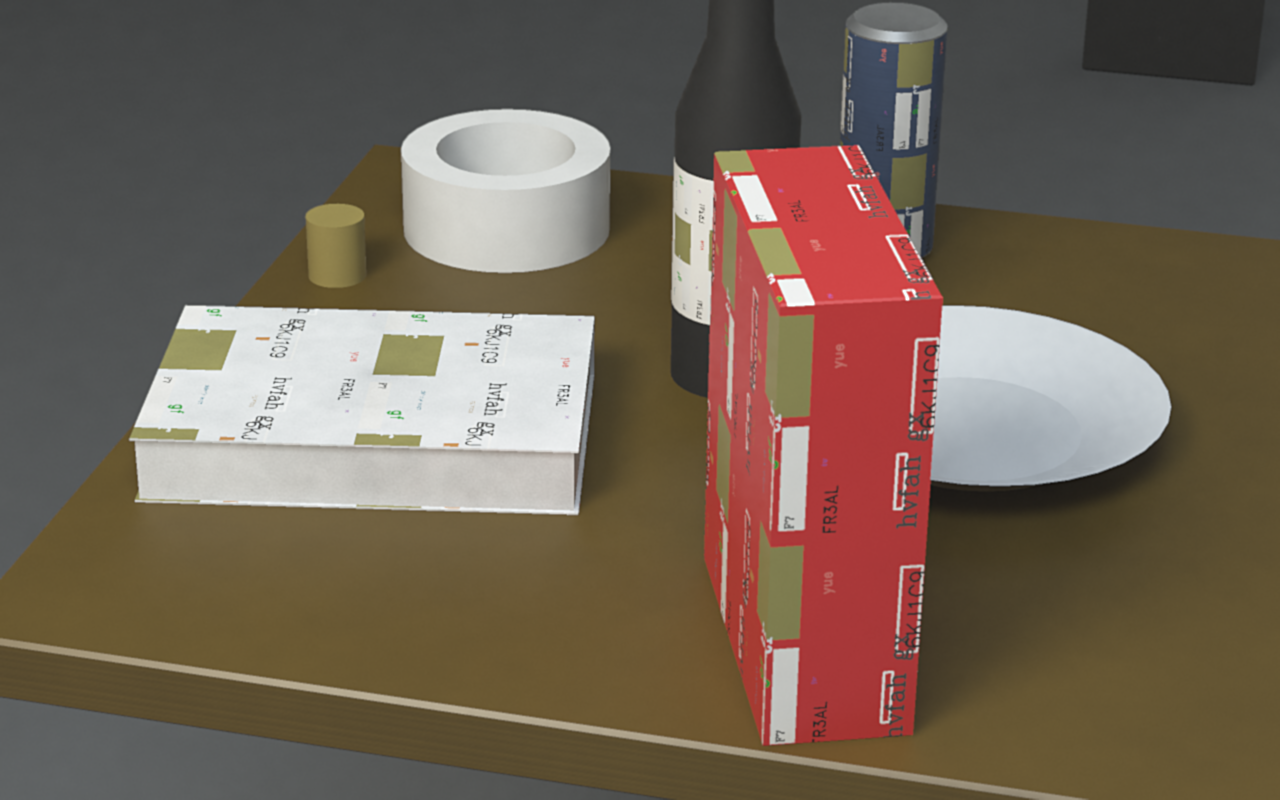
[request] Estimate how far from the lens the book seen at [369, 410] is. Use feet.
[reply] 4.1 ft
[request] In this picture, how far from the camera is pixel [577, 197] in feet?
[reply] 4.8 ft
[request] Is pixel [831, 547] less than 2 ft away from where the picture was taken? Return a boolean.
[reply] False
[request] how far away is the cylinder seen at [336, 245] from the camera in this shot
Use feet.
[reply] 4.7 ft
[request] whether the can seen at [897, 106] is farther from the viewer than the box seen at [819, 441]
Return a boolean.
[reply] True
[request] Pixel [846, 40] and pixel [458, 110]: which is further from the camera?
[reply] Pixel [458, 110]
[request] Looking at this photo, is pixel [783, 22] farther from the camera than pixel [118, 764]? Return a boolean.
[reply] True
